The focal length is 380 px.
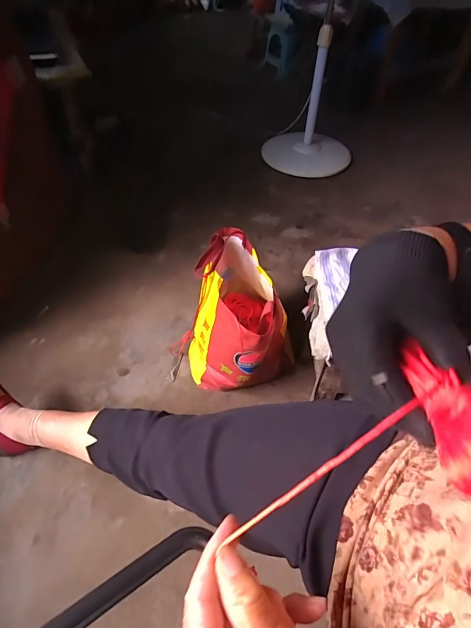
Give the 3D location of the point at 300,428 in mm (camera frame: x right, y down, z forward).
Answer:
(79, 139, 457)

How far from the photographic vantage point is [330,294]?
0.643 m

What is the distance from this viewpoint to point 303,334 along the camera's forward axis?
37.12 inches

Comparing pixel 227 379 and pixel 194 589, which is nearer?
pixel 194 589

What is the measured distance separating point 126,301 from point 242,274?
483 mm

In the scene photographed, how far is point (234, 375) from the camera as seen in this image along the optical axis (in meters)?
0.787

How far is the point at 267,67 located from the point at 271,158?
86.2 cm

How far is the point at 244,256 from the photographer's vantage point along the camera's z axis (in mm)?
869

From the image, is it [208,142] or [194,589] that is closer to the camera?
[194,589]

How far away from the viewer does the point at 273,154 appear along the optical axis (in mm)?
1508

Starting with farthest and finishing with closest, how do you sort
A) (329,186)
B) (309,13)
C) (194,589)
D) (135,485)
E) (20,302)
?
1. (309,13)
2. (329,186)
3. (20,302)
4. (135,485)
5. (194,589)

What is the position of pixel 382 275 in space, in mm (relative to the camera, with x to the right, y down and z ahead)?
(102, -27, 262)

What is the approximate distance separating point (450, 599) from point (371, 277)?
0.622 ft

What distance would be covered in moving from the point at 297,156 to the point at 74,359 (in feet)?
3.647

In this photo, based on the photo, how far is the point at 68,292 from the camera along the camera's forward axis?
1192mm

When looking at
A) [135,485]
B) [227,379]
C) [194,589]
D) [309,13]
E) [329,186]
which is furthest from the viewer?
[309,13]

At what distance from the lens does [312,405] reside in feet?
1.550

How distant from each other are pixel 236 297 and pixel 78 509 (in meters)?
0.550

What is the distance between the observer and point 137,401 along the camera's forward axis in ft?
2.867

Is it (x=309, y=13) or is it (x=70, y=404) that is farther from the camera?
(x=309, y=13)

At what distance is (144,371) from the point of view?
3.078ft

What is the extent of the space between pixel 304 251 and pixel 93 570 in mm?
945

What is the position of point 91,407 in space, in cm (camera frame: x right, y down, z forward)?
(-33.0, 21.3, 86.5)
